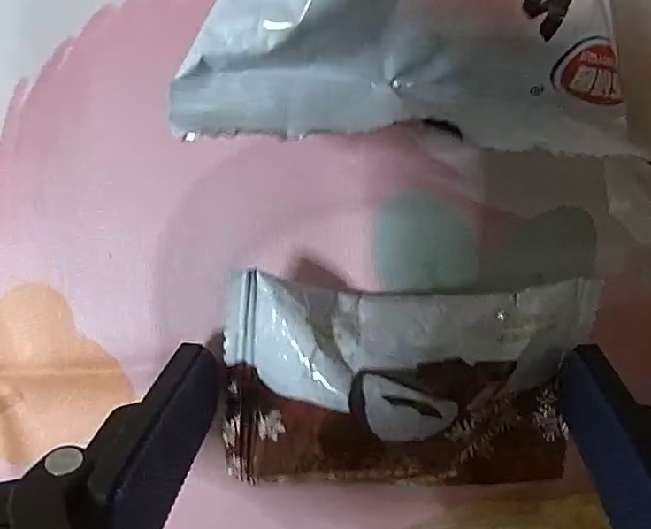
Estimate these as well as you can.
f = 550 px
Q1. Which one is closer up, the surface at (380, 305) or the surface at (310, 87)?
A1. The surface at (310, 87), by the look of it.

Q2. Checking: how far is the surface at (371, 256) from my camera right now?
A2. Roughly 12.6 centimetres from the viewpoint.

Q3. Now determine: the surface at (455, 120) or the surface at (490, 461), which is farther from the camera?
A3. The surface at (490, 461) sits farther back.

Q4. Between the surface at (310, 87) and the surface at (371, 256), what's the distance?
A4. roughly 4.8 centimetres

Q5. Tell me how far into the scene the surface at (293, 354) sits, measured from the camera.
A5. Somewhere near 11.0 centimetres.

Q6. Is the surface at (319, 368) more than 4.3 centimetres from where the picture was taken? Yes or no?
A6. Yes.

